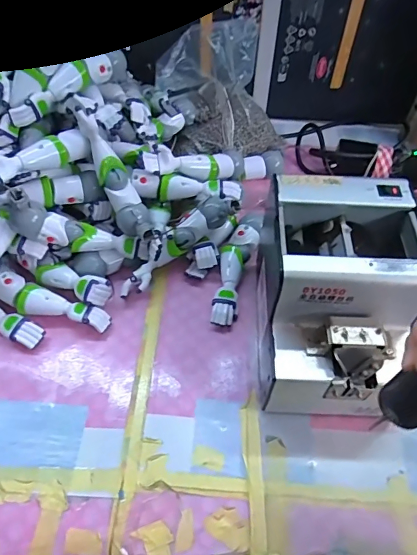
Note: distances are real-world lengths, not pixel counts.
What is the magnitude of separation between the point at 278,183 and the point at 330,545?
31.0cm

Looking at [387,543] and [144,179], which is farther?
[144,179]

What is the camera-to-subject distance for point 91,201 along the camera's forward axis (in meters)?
0.474

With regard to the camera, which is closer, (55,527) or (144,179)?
(55,527)

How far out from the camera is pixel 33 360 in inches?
17.15

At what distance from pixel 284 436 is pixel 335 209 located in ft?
0.705

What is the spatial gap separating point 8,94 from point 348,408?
45.8 cm

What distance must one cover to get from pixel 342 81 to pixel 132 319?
0.474 metres

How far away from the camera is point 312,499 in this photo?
372 millimetres

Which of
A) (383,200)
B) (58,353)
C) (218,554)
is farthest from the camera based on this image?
(58,353)

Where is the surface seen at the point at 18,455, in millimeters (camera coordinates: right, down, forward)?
(-167, 157, 380)

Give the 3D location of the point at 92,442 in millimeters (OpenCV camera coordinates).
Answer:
(-105, 149, 390)

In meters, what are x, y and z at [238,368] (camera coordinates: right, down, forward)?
(0.030, 0.093, 0.437)

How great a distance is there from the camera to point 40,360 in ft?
1.430

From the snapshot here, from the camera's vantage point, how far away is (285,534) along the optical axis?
0.355m

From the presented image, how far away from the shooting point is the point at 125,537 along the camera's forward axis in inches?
13.68

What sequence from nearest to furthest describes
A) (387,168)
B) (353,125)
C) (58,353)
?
(58,353), (387,168), (353,125)

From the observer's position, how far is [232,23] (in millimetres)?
574

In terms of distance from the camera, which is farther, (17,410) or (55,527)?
(17,410)

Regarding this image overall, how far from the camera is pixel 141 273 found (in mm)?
469

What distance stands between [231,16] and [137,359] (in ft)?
1.512

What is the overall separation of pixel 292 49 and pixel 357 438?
1.690 ft

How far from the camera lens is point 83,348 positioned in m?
0.449
